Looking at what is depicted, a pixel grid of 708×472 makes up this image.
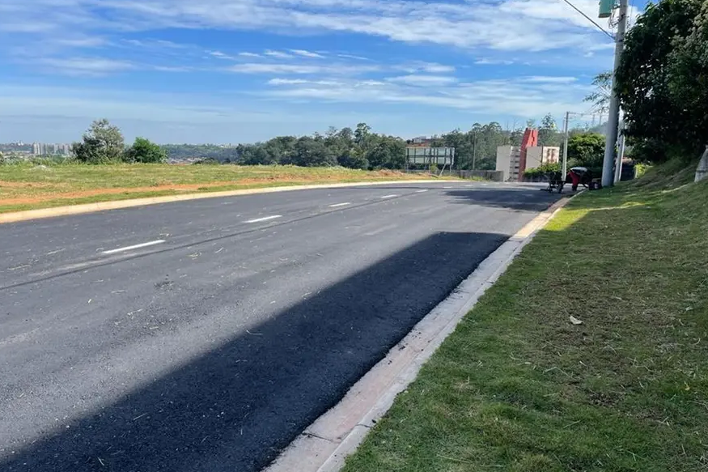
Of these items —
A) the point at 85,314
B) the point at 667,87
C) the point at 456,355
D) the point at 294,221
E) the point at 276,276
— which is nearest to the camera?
the point at 456,355

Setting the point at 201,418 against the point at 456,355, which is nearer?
the point at 201,418

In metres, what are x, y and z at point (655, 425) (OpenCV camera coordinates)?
(1.78, 1.12, 3.09)

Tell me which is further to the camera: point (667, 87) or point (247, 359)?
point (667, 87)

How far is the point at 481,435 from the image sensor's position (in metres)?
2.99

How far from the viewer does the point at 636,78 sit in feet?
65.8

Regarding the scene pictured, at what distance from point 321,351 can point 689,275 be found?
449 centimetres

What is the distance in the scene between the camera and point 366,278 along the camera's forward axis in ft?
23.2

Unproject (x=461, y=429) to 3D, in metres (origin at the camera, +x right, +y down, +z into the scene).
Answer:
(0.63, 1.14, 3.06)

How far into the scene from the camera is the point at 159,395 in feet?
12.0

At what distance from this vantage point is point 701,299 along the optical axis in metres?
5.18

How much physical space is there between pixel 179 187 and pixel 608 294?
1896cm

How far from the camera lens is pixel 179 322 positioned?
5.18 meters

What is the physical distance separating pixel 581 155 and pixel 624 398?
218 feet

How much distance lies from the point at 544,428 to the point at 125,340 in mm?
3613

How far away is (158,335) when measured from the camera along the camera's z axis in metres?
4.81

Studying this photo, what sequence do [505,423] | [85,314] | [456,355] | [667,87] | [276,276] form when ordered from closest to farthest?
1. [505,423]
2. [456,355]
3. [85,314]
4. [276,276]
5. [667,87]

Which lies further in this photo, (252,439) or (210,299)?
(210,299)

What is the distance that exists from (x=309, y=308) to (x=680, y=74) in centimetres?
1471

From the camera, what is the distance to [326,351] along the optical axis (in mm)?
4525

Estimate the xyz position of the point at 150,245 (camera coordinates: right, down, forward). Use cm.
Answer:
(-369, 18, 924)

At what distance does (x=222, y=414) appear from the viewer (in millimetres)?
3437

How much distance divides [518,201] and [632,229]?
8842mm
